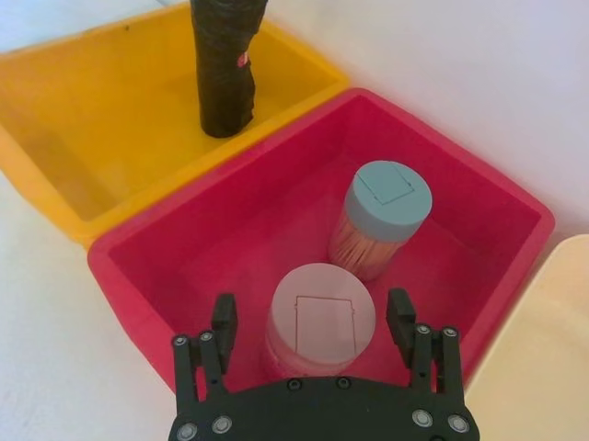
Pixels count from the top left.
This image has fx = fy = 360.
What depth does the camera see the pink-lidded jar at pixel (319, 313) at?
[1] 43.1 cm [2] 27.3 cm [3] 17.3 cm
[3]

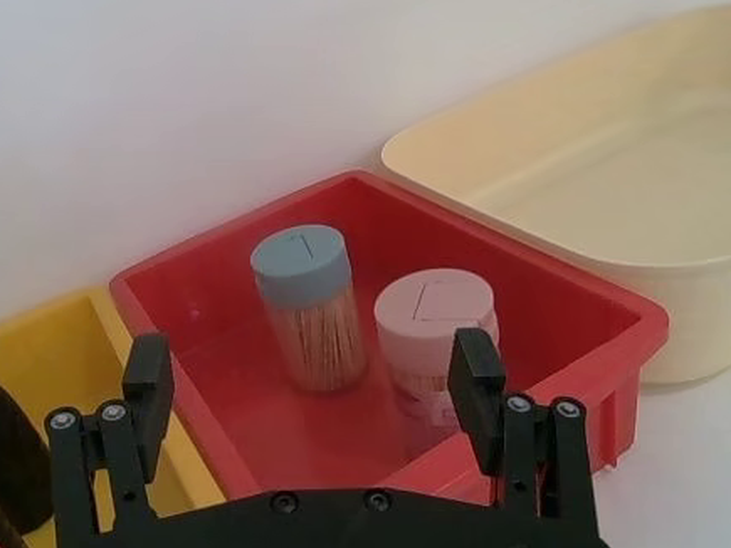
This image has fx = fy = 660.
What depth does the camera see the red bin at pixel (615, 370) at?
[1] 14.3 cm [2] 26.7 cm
[2]

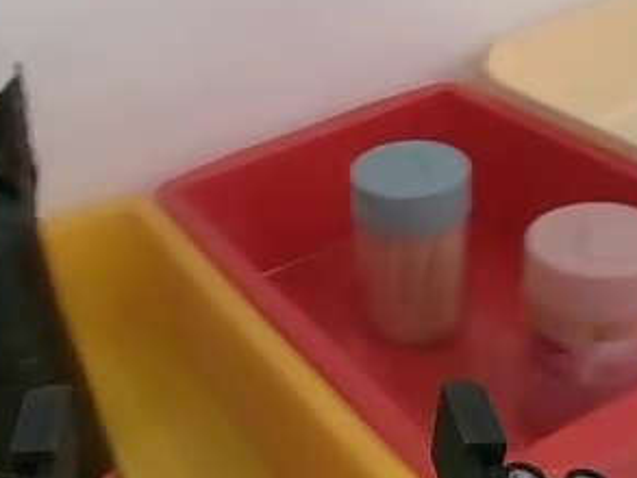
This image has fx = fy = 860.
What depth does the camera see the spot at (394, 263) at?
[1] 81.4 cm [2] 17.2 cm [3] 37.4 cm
[3]

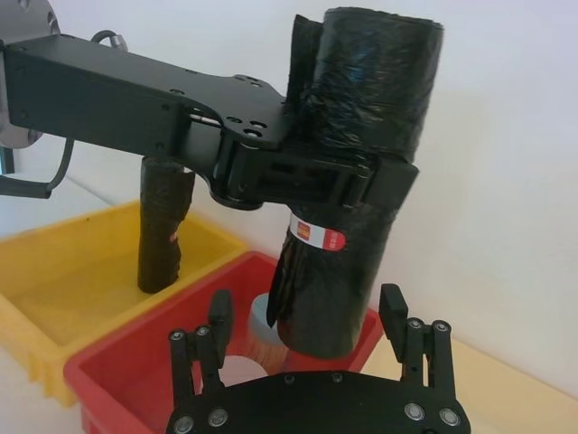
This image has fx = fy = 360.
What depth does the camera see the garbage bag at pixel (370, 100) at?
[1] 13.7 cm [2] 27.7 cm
[1]

